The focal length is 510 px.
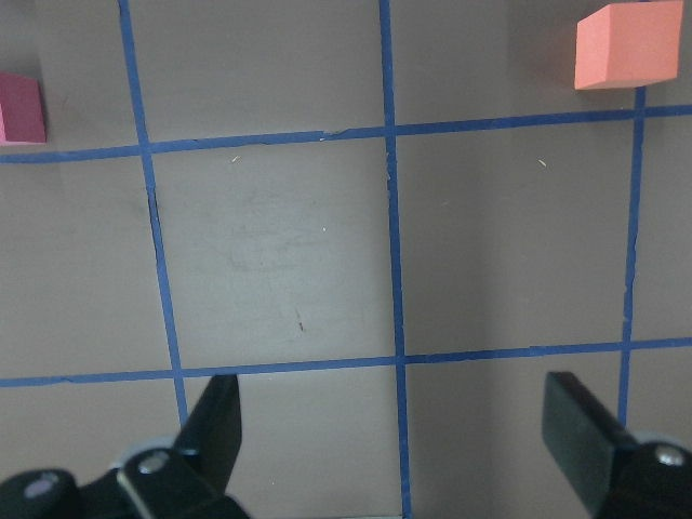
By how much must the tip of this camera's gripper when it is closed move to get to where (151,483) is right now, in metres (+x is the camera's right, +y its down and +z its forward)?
(-0.048, 0.002, -0.068)

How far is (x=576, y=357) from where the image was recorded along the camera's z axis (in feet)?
1.773

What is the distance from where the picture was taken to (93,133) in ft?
1.605

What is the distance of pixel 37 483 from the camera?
0.296 feet

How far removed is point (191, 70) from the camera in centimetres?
47.7

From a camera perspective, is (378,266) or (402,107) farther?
(378,266)

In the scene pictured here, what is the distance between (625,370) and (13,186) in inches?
26.02

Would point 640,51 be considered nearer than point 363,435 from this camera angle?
Yes

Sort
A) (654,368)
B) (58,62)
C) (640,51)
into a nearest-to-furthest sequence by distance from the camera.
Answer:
(640,51) < (58,62) < (654,368)

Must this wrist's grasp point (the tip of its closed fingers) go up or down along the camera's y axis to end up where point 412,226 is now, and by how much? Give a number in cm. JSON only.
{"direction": "up", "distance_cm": 7.0}

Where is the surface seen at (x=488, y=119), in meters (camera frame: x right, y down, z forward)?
(0.128, -0.133, 0.487)

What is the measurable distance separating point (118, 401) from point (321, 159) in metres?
0.345

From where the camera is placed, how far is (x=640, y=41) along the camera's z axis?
416 millimetres

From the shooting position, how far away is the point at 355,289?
1.719ft

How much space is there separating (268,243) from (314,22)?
215mm

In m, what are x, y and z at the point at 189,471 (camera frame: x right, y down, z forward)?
(-0.032, 0.041, 0.097)

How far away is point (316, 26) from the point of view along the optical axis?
468 mm

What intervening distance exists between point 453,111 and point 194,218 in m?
0.276

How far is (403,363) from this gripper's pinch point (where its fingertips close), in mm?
392

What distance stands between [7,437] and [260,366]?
0.300m

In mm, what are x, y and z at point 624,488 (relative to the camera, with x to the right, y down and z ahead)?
(48, 41, 89)

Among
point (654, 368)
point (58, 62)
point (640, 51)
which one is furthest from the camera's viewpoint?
point (654, 368)

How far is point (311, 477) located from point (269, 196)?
1.048ft

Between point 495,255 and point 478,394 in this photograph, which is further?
point 478,394

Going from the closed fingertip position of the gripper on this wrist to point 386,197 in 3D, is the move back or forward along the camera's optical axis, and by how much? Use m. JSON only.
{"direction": "forward", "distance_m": 0.344}

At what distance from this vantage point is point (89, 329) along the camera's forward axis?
1.751 ft

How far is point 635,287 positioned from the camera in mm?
524
